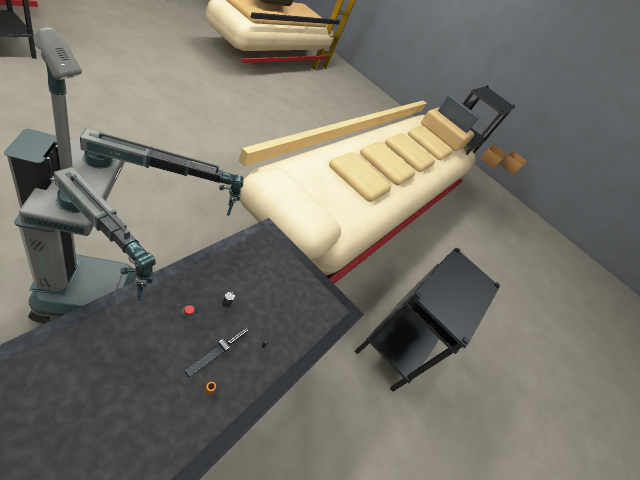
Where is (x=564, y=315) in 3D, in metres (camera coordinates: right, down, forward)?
(3.433, 1.060, 5.054)

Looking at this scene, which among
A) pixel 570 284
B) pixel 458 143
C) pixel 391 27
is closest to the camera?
pixel 458 143

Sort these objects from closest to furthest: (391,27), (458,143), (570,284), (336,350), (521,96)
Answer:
(336,350) → (458,143) → (570,284) → (521,96) → (391,27)

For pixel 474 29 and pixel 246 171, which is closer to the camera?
pixel 246 171

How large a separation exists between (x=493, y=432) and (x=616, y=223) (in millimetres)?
4977

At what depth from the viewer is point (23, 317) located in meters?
2.433

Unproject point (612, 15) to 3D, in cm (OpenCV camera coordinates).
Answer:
(429.6, -329.7, 528.6)

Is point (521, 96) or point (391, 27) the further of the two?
point (391, 27)

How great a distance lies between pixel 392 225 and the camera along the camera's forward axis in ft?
12.292

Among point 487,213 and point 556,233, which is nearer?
point 487,213

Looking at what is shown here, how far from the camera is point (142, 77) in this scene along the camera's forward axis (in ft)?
15.407

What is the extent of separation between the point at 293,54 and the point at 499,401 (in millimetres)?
6816

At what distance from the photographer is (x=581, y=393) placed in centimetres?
415.9

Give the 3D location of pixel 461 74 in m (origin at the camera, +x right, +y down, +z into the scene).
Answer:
(2.672, -3.125, 6.796)

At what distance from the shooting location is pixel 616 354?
494.8 cm

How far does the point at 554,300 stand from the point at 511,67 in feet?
13.220

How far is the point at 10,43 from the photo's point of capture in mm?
4112

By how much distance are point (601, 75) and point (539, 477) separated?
578.9 centimetres

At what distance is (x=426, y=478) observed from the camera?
110.99 inches

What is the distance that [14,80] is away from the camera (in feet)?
12.383

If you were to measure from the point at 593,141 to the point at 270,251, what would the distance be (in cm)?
623.2

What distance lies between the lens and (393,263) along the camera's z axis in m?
4.310

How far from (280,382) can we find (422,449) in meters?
1.745
